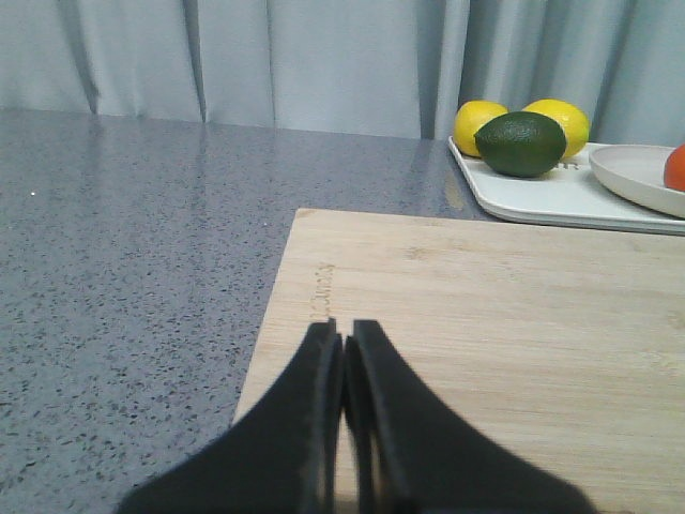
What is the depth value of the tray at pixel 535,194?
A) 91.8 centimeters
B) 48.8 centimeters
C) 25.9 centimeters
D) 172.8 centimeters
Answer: B
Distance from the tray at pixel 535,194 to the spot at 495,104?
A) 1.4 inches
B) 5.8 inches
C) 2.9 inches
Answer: B
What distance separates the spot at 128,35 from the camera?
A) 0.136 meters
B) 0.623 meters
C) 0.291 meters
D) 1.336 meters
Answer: B
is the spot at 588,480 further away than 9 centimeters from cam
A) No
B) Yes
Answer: B
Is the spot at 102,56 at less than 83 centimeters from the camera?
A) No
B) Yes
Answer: B
